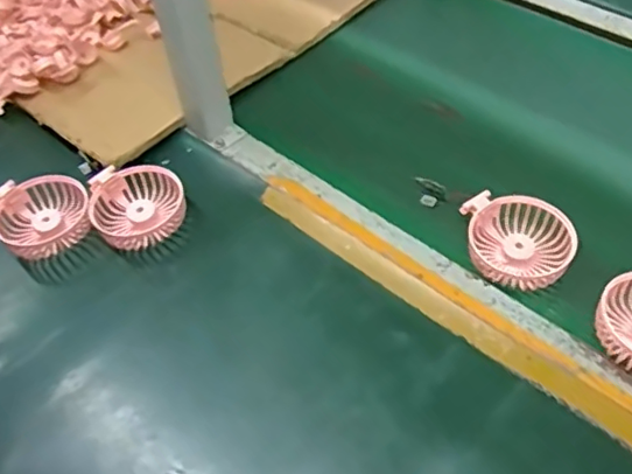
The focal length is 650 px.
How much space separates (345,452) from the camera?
1.610 ft

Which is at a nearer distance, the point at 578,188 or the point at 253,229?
the point at 253,229

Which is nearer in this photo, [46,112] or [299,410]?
[299,410]

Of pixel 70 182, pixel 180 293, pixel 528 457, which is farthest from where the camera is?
pixel 70 182

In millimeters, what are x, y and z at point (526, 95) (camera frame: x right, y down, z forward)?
(246, -166, 762)

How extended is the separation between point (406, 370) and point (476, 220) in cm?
15.7

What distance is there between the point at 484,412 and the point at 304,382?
142 millimetres

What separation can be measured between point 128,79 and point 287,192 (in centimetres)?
26.1

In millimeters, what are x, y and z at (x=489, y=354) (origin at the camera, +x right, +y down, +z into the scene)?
(141, 96, 532)

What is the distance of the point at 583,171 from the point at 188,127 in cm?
44.1

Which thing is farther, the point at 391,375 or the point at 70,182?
the point at 70,182

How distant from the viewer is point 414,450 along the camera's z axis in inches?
19.23

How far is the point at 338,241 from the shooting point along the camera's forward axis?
23.75 inches

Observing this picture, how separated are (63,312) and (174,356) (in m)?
0.116

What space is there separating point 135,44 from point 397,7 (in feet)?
1.116

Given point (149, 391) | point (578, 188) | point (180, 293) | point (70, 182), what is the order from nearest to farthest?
point (149, 391), point (180, 293), point (70, 182), point (578, 188)

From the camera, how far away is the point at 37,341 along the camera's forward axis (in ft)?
1.846

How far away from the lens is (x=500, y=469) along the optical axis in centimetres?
46.8

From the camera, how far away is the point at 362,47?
0.819m

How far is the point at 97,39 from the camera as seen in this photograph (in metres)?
0.823

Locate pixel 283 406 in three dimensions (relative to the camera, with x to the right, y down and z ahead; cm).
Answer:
(-2.6, 13.5, 51.9)

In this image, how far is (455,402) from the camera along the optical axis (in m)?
0.510

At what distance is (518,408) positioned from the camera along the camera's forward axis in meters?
0.498
